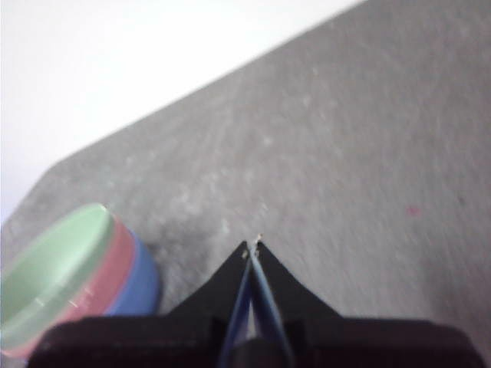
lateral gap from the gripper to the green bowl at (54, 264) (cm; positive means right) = -23
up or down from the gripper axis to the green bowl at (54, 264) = down
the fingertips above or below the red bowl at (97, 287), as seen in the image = above
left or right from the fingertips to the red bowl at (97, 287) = left
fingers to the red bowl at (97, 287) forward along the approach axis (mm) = 126
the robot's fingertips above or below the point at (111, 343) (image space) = above
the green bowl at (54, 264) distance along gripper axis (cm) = 22
